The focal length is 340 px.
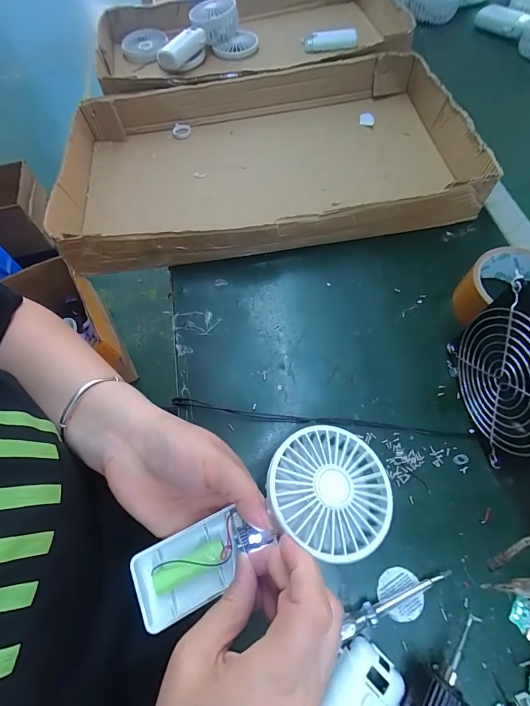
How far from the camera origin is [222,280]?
0.404 meters

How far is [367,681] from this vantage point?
0.787ft

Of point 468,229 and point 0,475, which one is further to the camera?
point 468,229

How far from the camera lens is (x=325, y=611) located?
0.167 metres

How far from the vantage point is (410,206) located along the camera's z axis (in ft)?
1.263

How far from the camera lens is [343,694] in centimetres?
23.7

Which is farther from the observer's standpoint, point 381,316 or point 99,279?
point 99,279

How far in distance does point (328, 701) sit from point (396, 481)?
0.157m

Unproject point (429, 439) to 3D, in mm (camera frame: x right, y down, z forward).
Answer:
(151, 79, 319)

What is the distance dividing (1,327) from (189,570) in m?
0.237

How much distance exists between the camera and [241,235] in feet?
1.223

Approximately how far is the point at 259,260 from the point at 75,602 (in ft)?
1.182

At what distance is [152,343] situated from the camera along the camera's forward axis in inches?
47.66

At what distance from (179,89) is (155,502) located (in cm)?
56.0

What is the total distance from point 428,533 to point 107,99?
65.1 centimetres

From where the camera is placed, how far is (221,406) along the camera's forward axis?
0.331m

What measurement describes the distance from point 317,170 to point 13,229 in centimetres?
113.6

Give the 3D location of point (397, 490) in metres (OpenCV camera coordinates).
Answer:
(0.115, 0.119, 0.302)

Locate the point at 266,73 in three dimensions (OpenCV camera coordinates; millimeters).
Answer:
(2, -421, 490)

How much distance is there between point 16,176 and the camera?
1123 mm

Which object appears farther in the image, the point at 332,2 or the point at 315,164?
the point at 332,2

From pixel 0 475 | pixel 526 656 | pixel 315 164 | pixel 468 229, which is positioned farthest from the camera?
pixel 315 164

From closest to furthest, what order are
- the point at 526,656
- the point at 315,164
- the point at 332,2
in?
the point at 526,656, the point at 315,164, the point at 332,2
